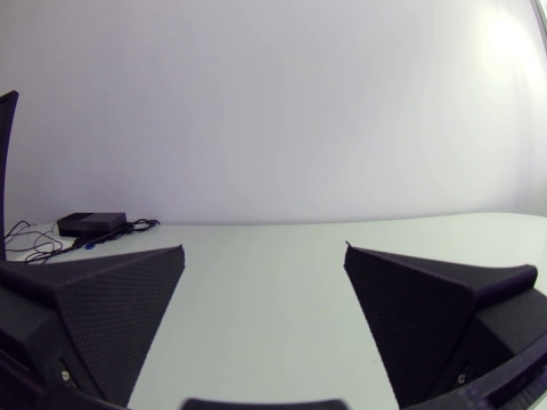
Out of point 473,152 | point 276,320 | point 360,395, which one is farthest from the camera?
point 473,152

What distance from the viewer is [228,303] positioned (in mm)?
398

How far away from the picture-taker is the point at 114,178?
774 millimetres

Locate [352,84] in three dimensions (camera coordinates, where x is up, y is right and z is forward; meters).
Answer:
(0.356, 0.242, 0.693)

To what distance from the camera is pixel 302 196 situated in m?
0.783

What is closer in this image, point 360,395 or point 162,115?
point 360,395

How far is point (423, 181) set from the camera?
2.496 feet

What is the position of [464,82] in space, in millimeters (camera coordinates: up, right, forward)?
(421, 700, 667)

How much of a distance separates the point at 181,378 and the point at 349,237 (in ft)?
1.759

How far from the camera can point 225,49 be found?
26.21 inches

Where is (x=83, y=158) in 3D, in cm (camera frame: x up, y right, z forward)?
(15.7, -69.6, 75.4)

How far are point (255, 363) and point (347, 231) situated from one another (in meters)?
0.499

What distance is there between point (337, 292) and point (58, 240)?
795 millimetres

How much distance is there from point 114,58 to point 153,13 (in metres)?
0.208

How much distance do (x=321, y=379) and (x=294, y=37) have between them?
0.811 m

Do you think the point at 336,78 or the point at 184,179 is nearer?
the point at 336,78

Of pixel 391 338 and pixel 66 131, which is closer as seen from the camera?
pixel 391 338

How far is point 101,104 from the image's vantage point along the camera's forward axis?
705 mm

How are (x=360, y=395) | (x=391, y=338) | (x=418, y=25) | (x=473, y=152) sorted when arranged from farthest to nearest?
(x=473, y=152) > (x=418, y=25) > (x=360, y=395) > (x=391, y=338)

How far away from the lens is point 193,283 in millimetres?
459

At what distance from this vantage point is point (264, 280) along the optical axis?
472 millimetres

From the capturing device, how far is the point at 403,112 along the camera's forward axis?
70.9 centimetres

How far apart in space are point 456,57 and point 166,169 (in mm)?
1094
